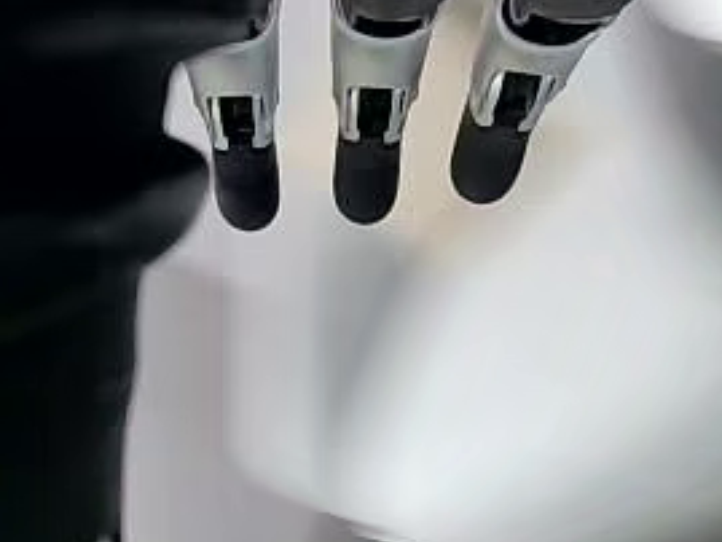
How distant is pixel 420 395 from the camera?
0.886m

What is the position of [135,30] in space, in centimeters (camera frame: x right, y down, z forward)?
(-1.5, -1.6, 5.3)

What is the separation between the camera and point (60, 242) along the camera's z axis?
2.12 inches

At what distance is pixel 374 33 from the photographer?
0.460 ft

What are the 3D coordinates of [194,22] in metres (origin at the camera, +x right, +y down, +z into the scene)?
(-0.012, -0.017, 0.057)

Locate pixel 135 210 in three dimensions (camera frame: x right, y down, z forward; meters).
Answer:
(-0.016, -0.004, 0.056)

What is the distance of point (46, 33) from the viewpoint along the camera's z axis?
4.9 cm

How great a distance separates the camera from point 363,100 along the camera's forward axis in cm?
15.5

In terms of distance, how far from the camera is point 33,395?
58 mm

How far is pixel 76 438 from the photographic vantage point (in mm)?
61

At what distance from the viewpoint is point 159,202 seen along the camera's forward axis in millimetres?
58

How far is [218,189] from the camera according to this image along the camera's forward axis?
0.613 ft
